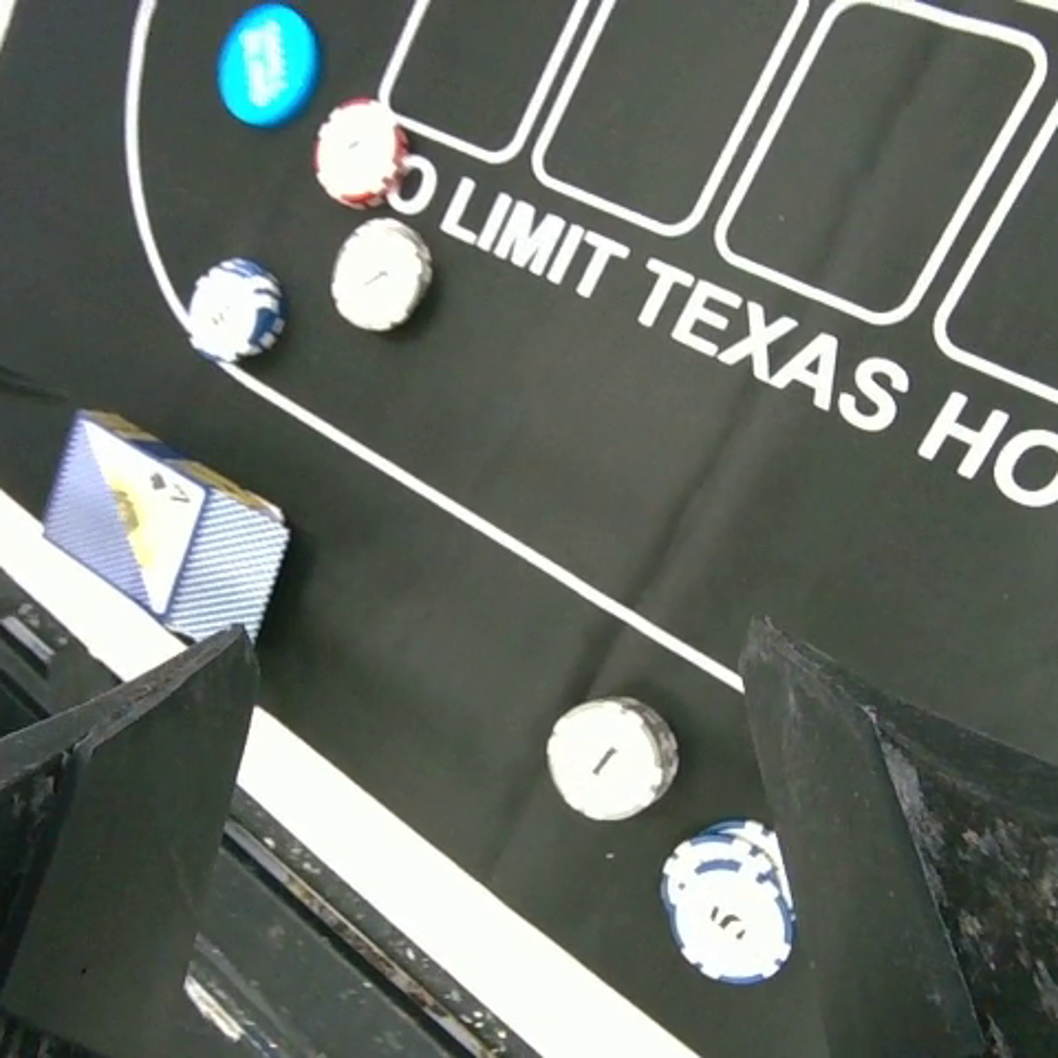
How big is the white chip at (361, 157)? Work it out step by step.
Physical size: about 4.3 cm
Opposite edges: (361, 100), (361, 206)
Size in the image = 206 - 100 = 106 px
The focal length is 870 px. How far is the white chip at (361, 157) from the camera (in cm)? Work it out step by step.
Depth = focal length * physical size / size in the image = 870 * 4.3 / 106 = 35.3 cm
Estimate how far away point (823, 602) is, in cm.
28.5
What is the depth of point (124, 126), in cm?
41.4
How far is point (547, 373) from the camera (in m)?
0.325
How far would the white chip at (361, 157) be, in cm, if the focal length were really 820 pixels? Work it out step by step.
Depth = focal length * physical size / size in the image = 820 * 4.3 / 106 = 33.3 cm
